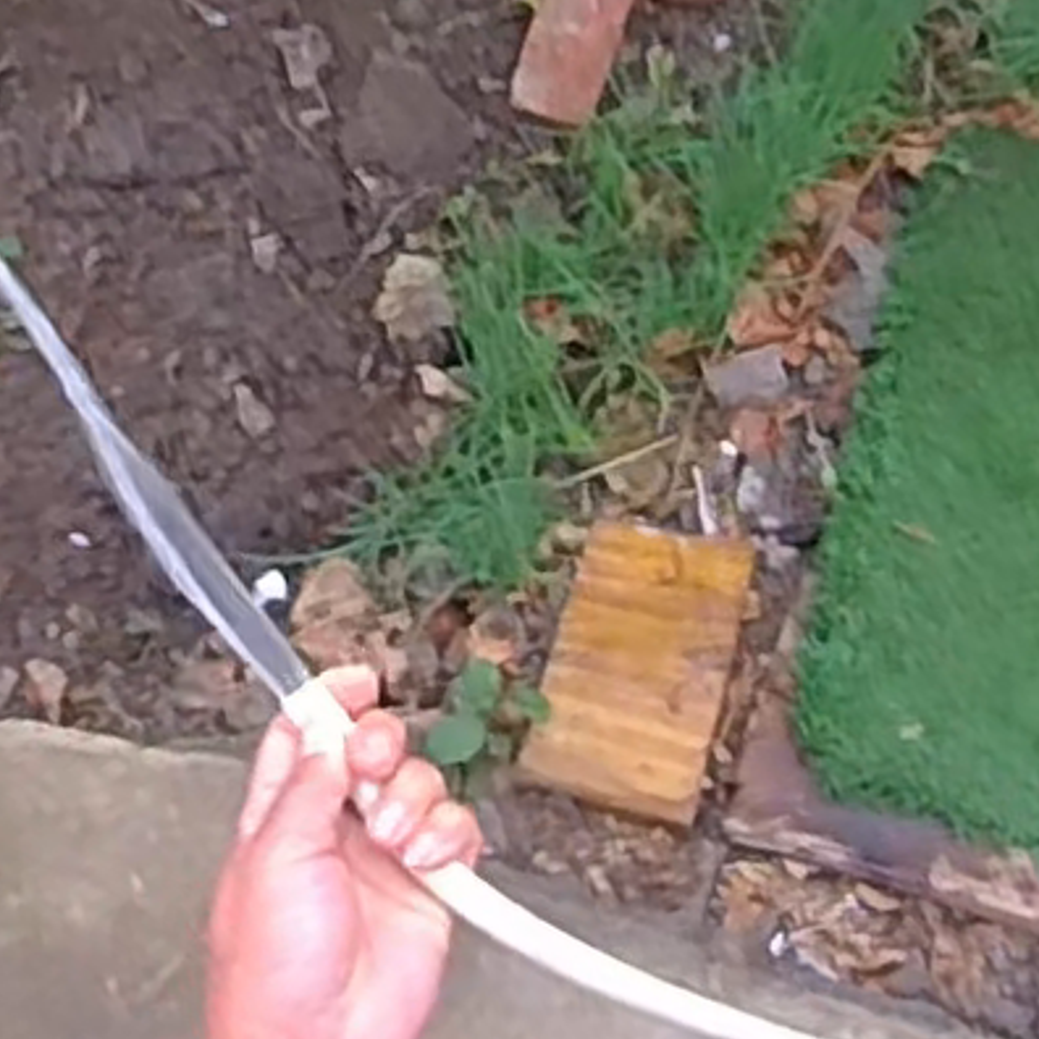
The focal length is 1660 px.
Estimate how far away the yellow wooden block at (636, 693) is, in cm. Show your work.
Endpoints: (679, 533), (600, 808)
True size ~ 29.1 cm
Size in the image = sqrt((679 - 600)**2 + (808 - 533)**2) = 286 px
Distance = focal length * true size / size in the image = 1660 * 29.1 / 286 = 168.9 cm
